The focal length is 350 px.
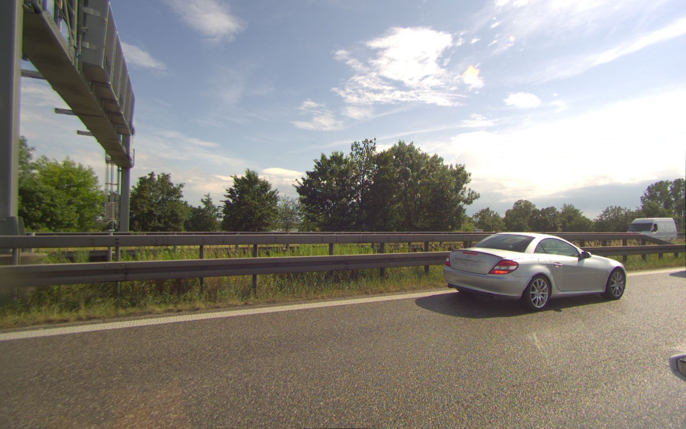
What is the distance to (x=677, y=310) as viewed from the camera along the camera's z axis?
6.04m

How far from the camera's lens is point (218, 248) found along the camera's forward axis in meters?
7.38

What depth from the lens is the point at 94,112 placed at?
13061mm

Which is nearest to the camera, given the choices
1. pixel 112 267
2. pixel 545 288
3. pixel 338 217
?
pixel 112 267

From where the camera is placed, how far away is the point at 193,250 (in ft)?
23.3

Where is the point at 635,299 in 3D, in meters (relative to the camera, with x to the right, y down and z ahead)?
(5.59, 1.52, 6.79)

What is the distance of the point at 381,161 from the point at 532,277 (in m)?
31.5

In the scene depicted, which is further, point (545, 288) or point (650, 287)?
point (650, 287)

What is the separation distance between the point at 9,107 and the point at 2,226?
195 cm

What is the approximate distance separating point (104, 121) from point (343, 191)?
72.3ft

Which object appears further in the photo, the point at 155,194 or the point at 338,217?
the point at 155,194

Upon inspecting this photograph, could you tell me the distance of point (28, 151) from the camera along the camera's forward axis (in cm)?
2693

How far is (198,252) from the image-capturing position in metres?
6.60

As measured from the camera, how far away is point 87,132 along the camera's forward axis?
15.9 meters

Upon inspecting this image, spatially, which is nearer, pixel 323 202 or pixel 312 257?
pixel 312 257

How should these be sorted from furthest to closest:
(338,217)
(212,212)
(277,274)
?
(212,212) > (338,217) > (277,274)

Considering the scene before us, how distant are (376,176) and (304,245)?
89.5 ft

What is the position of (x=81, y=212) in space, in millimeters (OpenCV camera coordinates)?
(-26437, -433, 35185)

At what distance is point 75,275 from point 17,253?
1.41m

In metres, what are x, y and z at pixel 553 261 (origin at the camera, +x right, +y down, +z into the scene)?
(3.69, 0.76, 6.24)

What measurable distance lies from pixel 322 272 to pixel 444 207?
39706mm

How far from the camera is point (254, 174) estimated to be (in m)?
39.0

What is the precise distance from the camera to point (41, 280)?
17.1 ft
